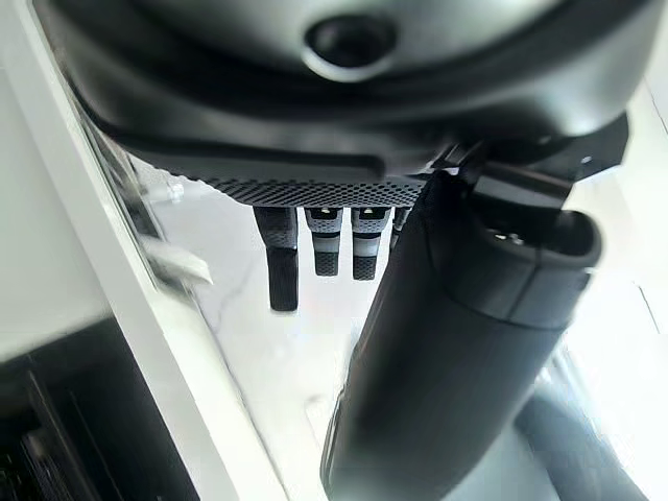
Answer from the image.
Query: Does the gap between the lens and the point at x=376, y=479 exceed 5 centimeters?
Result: Yes.
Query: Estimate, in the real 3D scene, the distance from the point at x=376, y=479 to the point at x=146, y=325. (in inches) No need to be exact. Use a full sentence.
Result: The Euclidean distance from the point at x=376, y=479 to the point at x=146, y=325 measures 15 inches.
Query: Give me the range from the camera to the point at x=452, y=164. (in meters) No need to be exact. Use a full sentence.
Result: The estimated depth of the point at x=452, y=164 from the camera is 0.06 meters.
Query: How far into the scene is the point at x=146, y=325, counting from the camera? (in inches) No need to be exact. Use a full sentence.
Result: The distance from the camera to the point at x=146, y=325 is 15 inches.
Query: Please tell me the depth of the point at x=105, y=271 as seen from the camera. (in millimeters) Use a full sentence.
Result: The point at x=105, y=271 has a depth from the camera of 381 millimeters.
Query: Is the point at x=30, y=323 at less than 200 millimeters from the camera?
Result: No.
